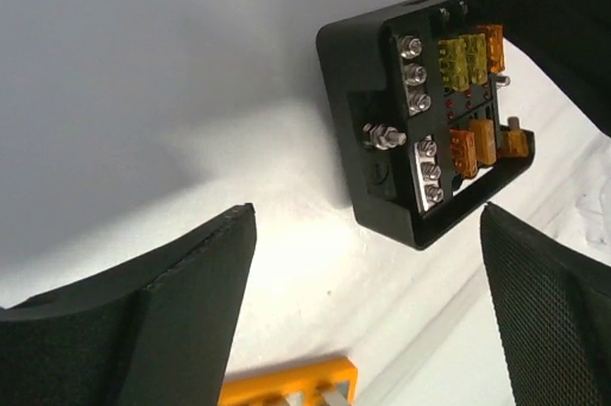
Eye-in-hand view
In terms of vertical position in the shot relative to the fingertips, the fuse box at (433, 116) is further up.
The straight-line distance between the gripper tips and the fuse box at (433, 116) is 2.0 inches.
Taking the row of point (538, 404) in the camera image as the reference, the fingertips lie above it.
